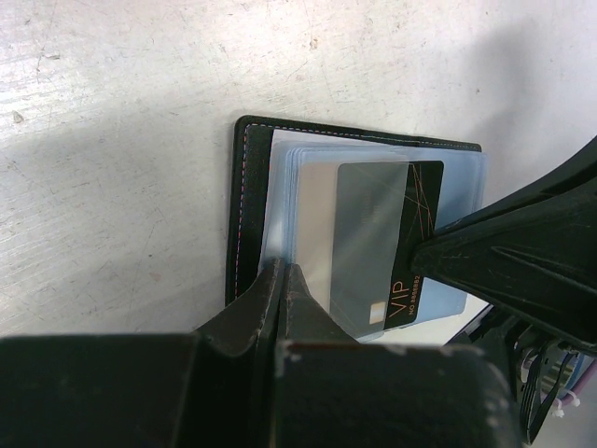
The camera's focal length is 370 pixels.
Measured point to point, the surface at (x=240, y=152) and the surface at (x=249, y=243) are 3.5 cm apart.
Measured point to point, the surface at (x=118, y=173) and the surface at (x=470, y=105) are 18.9 cm apart.
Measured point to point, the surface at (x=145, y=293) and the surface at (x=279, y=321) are 6.4 cm apart.
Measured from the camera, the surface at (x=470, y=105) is 20.9 cm away.
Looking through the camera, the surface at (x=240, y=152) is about 13.5 cm away.
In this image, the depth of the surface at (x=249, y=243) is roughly 14.3 cm.
